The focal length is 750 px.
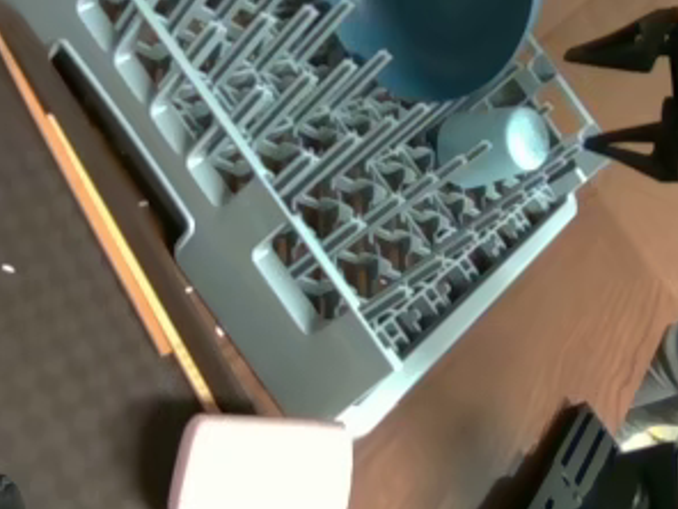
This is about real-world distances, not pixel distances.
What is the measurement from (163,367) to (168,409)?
0.03m

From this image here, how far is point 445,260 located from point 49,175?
0.32 meters

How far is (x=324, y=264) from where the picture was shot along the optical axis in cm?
43.7

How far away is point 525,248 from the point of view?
727 millimetres

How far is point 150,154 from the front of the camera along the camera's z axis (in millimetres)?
476

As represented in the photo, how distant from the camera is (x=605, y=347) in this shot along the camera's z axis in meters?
0.79

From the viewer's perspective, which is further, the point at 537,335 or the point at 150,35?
the point at 537,335

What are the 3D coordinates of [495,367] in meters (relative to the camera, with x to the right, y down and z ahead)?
(0.140, 0.100, 0.653)

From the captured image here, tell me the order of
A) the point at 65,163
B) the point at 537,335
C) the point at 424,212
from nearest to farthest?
1. the point at 65,163
2. the point at 424,212
3. the point at 537,335

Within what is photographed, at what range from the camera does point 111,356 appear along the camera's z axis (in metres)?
0.43

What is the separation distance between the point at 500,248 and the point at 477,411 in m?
0.17

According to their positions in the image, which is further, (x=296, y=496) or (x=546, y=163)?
(x=546, y=163)

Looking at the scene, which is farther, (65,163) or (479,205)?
(479,205)

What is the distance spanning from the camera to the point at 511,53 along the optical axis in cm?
54.1

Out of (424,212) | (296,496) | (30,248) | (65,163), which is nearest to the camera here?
(296,496)

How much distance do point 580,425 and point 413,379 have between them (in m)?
0.22

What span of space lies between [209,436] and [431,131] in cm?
41.8

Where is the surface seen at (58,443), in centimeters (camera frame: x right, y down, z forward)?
(-14.5, 9.8, 39.4)

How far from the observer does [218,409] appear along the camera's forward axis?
45.9 cm

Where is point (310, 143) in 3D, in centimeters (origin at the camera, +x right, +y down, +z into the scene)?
(-2.3, -9.4, 63.4)

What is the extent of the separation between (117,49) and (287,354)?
21.5cm

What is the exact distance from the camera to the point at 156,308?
1.524ft

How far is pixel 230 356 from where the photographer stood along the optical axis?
49.0 cm
